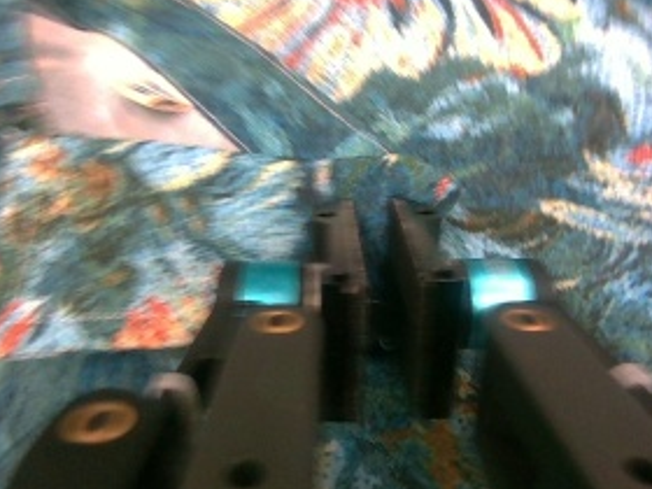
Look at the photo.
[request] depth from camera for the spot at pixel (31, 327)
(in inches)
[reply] 5 inches
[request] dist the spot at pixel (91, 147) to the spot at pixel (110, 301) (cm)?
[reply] 5 centimetres
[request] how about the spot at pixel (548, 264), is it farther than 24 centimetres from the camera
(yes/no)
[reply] no
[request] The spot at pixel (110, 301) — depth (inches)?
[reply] 4 inches
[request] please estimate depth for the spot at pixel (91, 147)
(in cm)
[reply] 14 centimetres
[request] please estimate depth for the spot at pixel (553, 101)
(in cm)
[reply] 12 centimetres
